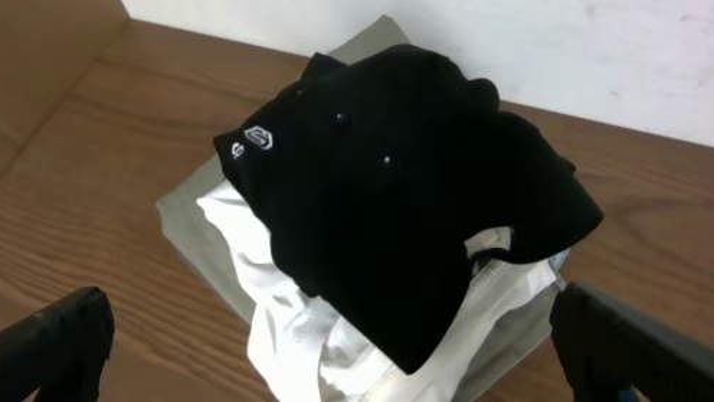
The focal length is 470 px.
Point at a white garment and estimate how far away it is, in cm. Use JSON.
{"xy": [321, 365], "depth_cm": 28.7}
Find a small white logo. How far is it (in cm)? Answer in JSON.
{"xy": [258, 134], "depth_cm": 34.4}
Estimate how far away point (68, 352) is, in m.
0.079
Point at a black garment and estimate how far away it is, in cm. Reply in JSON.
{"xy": [379, 163], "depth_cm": 31.5}
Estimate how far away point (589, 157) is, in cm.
46.4
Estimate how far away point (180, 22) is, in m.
0.595
